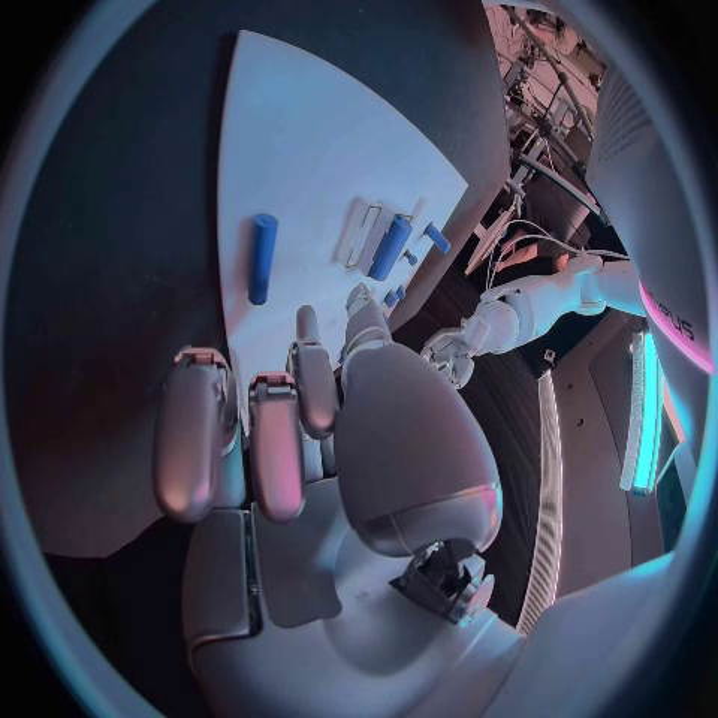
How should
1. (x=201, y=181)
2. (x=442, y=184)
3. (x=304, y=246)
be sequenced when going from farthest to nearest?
(x=442, y=184)
(x=304, y=246)
(x=201, y=181)

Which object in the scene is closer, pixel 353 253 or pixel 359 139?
pixel 359 139

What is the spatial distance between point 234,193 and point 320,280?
117 mm

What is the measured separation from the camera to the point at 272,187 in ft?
0.303

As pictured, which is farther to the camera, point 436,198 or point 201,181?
point 436,198

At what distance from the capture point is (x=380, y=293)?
326 mm

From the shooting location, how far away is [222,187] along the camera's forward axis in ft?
0.235

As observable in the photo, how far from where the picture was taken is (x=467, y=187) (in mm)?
292

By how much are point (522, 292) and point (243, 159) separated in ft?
1.610

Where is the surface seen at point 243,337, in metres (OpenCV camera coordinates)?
(-0.096, -0.014, 0.160)

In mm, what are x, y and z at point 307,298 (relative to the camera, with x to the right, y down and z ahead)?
(-46, -48, 196)

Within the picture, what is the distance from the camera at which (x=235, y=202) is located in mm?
82

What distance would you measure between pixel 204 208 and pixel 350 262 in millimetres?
137

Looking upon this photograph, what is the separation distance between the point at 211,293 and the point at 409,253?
254 millimetres

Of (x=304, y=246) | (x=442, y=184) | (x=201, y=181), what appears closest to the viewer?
(x=201, y=181)

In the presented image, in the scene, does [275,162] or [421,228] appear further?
[421,228]

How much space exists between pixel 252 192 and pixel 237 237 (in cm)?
2.3

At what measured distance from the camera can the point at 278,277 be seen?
0.146m

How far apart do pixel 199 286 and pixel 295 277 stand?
7.9 cm

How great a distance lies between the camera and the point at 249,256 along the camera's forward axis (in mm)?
112

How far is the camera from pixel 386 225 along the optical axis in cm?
17.3

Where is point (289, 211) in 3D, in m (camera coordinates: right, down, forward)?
(-0.041, -0.075, 0.112)

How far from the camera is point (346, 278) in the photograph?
22.5cm
